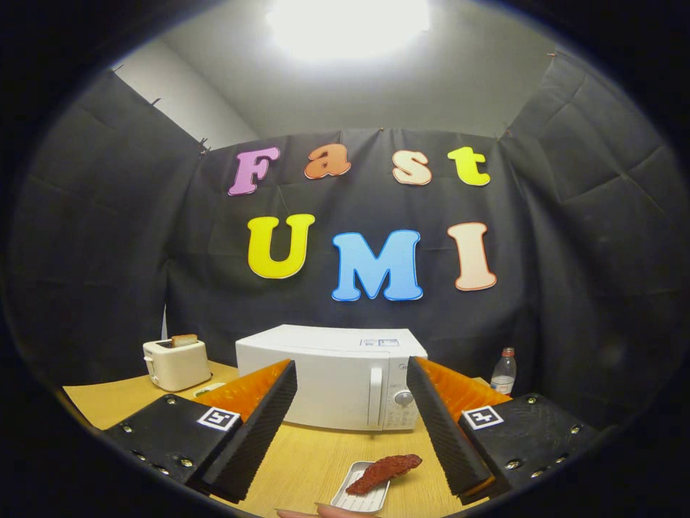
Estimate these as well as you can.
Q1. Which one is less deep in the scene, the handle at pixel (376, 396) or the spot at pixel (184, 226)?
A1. handle at pixel (376, 396)

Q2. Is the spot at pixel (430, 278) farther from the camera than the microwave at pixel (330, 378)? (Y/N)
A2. Y

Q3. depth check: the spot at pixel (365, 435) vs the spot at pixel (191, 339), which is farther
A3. spot at pixel (191, 339)

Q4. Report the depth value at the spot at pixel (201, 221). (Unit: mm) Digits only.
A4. 1009

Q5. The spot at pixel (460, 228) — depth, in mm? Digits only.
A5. 844

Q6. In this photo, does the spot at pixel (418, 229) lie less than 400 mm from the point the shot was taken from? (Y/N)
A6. N

